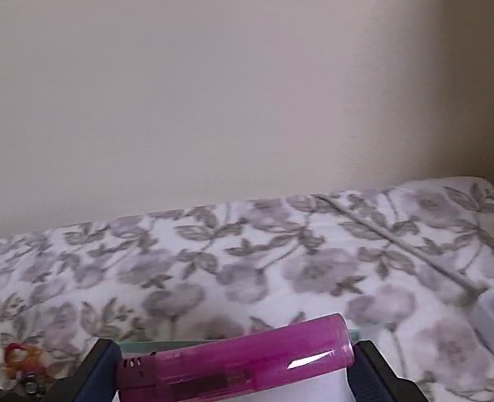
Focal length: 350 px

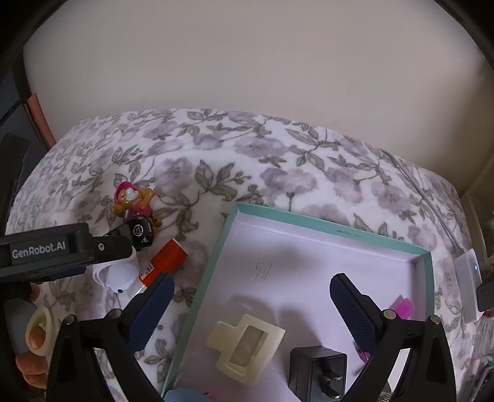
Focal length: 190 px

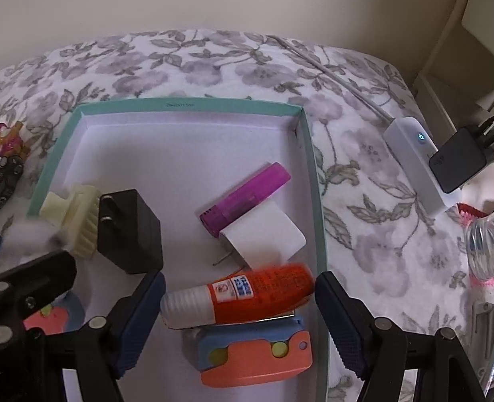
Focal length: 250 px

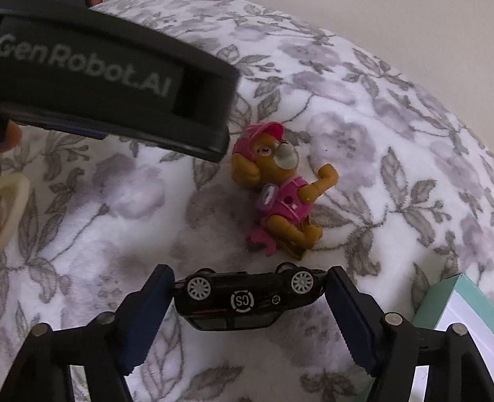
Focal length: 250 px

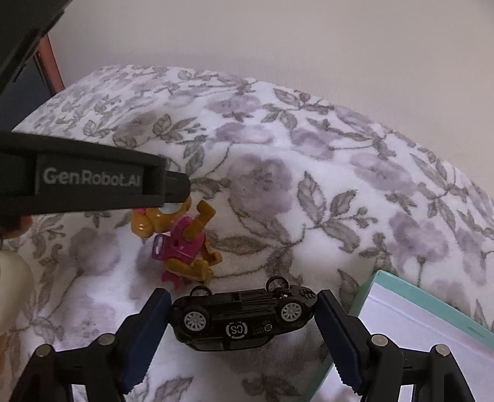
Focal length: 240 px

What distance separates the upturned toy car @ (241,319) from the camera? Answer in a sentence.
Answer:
It's 94 mm away.
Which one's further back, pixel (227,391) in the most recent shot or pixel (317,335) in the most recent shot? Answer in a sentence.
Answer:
Pixel (317,335) in the most recent shot sits farther back.
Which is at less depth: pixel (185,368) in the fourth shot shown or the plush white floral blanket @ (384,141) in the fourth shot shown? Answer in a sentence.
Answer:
Pixel (185,368) in the fourth shot shown is closer.
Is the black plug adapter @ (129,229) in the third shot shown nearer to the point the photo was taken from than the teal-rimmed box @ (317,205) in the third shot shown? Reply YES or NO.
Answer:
YES
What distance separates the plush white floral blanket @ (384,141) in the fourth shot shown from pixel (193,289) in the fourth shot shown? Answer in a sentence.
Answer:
The distance is about 189 mm.
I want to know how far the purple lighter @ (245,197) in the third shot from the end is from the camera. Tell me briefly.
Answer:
Maybe 187 mm.
